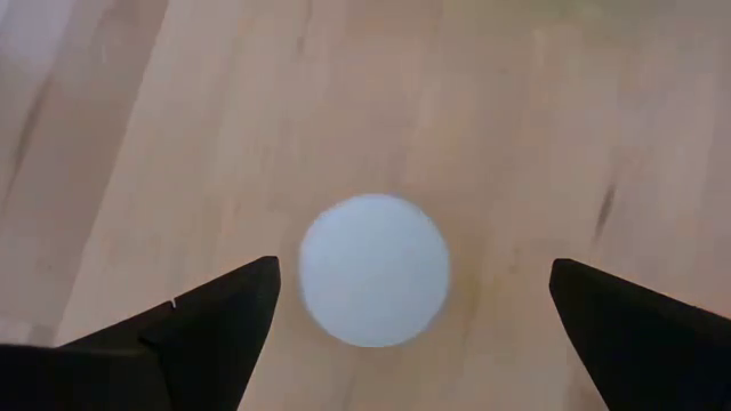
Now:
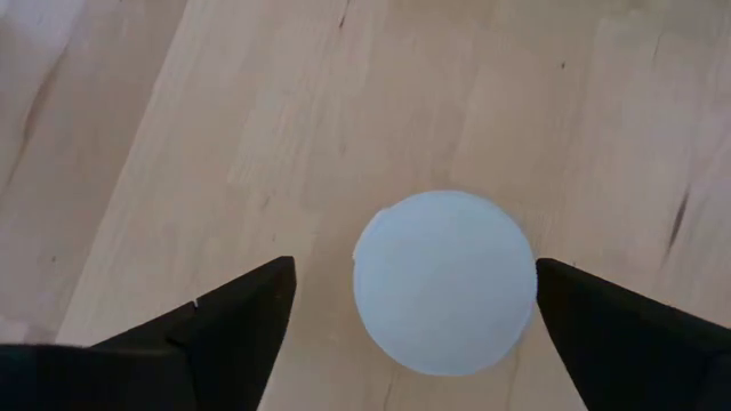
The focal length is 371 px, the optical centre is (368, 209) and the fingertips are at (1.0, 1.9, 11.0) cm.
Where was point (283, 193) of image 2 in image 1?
[252, 199]
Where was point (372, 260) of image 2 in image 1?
[312, 257]
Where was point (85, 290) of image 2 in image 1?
[79, 292]
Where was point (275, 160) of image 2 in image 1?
[245, 168]
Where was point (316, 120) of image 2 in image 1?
[281, 130]
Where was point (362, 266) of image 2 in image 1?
[307, 263]
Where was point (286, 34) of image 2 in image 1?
[253, 49]
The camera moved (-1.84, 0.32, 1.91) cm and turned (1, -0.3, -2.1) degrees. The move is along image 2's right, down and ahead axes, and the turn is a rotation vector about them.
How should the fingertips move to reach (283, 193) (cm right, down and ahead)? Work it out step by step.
Match in image 1: (252, 199)
Lens distortion: small
Corrected for the turn = (252, 199) rotated by (-1, 0.3, 2.1) degrees = (255, 201)
Disparity in x = 255 - 283 = -28 px
Pixels from centre = 255 - 368 = -113 px
Depth = (focal length · move right - pixels from centre · move ahead) / disparity = (371 · (-1.84) - (-113) · 1.91) / (-28) = (-682.64 - (-215.83)) / (-28) = -466.81 / (-28) = 16.7 cm
Right of the camera = (x - centre x) · depth / focal length = (283 - 368) · 16.7 / 371 = -3.8 cm
Down from the camera = (y - centre y) · depth / focal length = (193 - 209) · 16.7 / 371 = -0.7 cm
From the fingertips = (right, down, depth) - fingertips = (-3.8, -0.7, 16.7) - (1.0, 1.9, 11.0) = (-4.8, -2.6, 5.7) cm
Would the fingertips close on that exact spot? no
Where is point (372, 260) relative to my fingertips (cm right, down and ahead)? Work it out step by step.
Match in image 1: (312, 257)
Lens distortion: small
Corrected for the turn = (312, 257) rotated by (-1, 0.3, 2.1) degrees = (312, 262)
Disparity in x = 312 - 372 = -60 px
Pixels from centre = 312 - 368 = -56 px
Depth = (focal length · move right - pixels from centre · move ahead) / disparity = (371 · (-1.84) - (-56) · 1.91) / (-60) = (-682.64 - (-106.96)) / (-60) = -575.68 / (-60) = 9.6 cm
Right of the camera = (x - centre x) · depth / focal length = (372 - 368) · 9.6 / 371 = 0.1 cm
Down from the camera = (y - centre y) · depth / focal length = (260 - 209) · 9.6 / 371 = 1.3 cm
From the fingertips = (right, down, depth) - fingertips = (0.1, 1.3, 9.6) - (1.0, 1.9, 11.0) = (-0.9, -0.6, -1.4) cm
Would the fingertips close on that exact spot? yes
